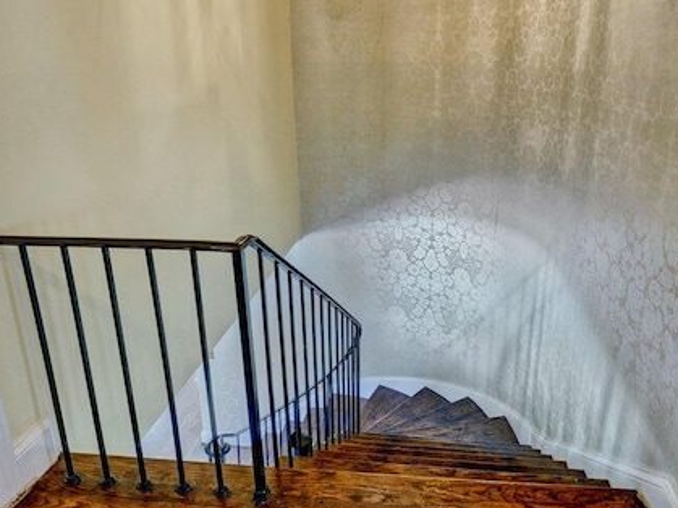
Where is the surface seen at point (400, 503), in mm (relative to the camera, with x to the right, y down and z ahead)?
(217, 834, 1701)

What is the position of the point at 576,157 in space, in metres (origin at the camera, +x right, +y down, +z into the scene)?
(1.37, -0.55, 2.62)

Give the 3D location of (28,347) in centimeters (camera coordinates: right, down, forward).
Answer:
(-104, 31, 186)

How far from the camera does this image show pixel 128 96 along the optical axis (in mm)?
2212

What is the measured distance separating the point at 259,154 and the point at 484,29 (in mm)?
1916

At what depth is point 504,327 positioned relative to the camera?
4.03 metres

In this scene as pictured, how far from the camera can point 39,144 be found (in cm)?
178

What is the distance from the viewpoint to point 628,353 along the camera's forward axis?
203 centimetres

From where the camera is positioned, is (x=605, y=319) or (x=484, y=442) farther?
(x=484, y=442)

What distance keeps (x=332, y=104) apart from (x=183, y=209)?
75.5 inches

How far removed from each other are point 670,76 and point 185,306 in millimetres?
2551

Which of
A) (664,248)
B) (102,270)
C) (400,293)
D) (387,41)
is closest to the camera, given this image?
(664,248)

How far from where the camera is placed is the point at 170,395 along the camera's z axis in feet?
5.91

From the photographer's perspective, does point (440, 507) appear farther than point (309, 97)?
No

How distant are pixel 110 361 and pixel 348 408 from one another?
8.40 feet

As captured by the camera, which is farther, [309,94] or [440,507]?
[309,94]

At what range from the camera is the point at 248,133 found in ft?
11.4

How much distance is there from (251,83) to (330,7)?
1.07 m

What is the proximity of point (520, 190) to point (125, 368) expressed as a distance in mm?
2751

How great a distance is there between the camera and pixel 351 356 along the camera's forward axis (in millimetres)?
4528

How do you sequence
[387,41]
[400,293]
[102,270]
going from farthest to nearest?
1. [400,293]
2. [387,41]
3. [102,270]

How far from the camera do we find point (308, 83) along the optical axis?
4157 millimetres

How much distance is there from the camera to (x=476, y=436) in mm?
4206
